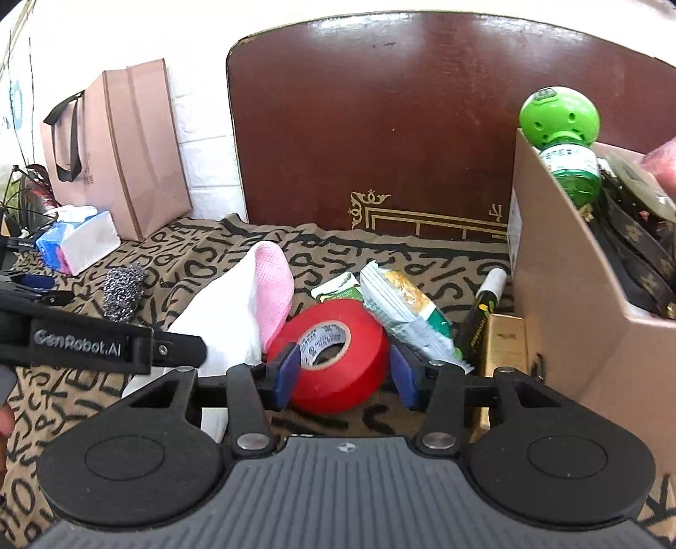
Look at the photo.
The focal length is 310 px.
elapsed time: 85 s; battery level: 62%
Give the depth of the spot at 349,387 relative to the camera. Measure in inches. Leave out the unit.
6.0
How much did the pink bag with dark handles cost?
Can't tell from the photo
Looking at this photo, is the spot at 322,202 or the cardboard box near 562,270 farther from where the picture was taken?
spot at 322,202
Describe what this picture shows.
A black gripper faces a roll of red tape, a white and pink cloth, a marker, packets and boxes on a patterned bedspread, with a dark red headboard behind them.
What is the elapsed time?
85 s
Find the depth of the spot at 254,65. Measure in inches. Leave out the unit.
12.2
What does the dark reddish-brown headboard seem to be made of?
Polished wood
